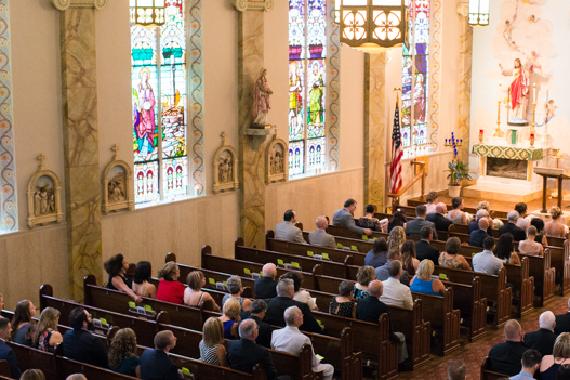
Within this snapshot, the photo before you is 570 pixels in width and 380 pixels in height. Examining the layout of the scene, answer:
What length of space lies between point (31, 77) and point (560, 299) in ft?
26.0

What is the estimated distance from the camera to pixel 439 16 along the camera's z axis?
2035 centimetres

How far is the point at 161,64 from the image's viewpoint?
1470 centimetres

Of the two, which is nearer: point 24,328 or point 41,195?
point 24,328

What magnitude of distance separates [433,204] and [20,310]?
7.57 metres

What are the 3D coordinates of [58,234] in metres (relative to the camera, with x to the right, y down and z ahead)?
(-3.03, 0.60, 13.15)

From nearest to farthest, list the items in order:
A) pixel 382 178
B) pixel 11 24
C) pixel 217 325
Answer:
pixel 217 325 → pixel 11 24 → pixel 382 178

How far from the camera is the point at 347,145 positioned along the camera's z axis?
59.0 ft

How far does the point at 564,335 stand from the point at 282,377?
2.78 metres

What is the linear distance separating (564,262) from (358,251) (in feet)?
10.2

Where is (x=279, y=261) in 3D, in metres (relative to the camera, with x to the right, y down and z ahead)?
(-0.07, 0.98, 13.00)

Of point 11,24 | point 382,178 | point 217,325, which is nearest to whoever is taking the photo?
point 217,325

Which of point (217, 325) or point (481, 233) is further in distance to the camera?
point (481, 233)

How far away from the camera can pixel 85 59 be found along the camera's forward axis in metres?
13.2

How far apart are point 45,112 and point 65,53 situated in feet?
2.68

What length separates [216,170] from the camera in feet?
50.4

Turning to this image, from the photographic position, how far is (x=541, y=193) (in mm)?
20080

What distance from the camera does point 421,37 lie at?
20424 millimetres

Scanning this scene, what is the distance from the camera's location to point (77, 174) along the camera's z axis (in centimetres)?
1321

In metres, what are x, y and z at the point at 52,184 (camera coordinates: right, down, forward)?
(-3.09, -0.07, 13.05)

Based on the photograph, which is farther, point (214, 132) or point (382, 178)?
point (382, 178)

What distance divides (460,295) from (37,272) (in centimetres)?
558

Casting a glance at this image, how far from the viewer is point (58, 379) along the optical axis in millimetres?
8939
